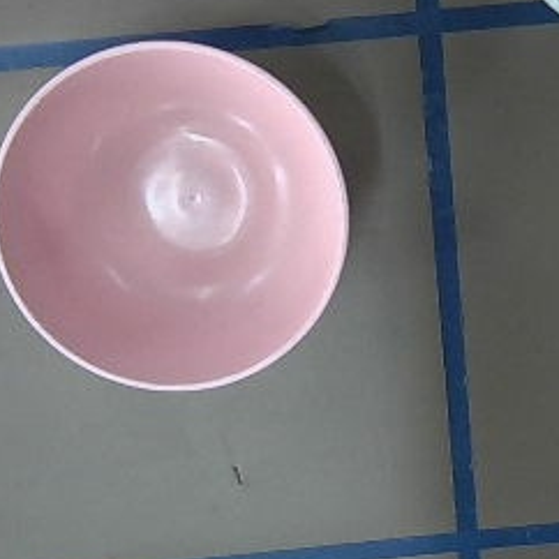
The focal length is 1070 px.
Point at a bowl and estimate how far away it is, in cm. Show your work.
Position in the image: (169, 213)
Edges: (168, 42), (168, 389)
Apparent span = 389 - 42 = 347 px
Actual span ~ 13.4 cm
Depth = focal length * actual span / apparent span = 1070 * 13.4 / 347 = 41.3 cm
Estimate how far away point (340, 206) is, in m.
0.405
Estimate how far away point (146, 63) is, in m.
0.399
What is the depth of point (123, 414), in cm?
47.6
